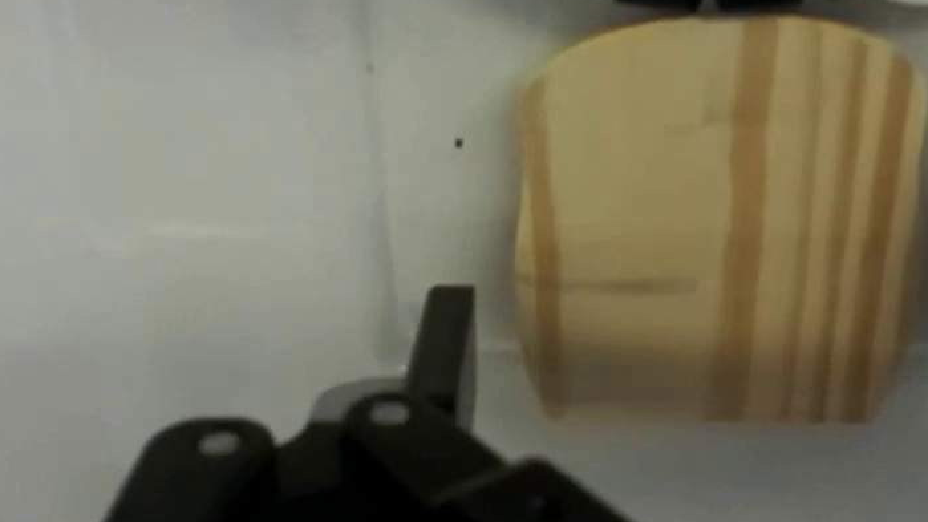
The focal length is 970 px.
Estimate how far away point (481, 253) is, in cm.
17.9
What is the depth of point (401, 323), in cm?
18.5
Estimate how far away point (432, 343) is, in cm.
13.6
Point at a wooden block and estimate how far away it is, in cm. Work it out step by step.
Location: (717, 249)
Endpoints: (521, 211), (917, 222)
Size in pixels = √((917 − 521)² + (222 − 211)²) = 396 px
True size ≈ 6.8 cm
Distance = focal length × true size / size in pixels = 970 × 6.8 / 396 = 16.7 cm
